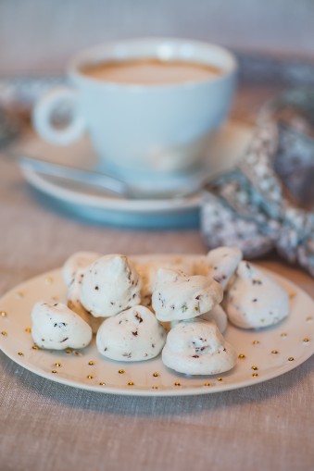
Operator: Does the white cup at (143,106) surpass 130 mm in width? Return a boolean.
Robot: False
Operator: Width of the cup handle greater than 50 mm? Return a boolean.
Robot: False
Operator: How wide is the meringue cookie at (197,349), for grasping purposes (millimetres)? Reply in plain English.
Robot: About 32 mm, judging by the image.
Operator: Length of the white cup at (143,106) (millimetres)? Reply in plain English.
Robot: It's about 124 mm long.
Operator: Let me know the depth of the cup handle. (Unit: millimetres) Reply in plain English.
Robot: Its depth is about 695 mm.
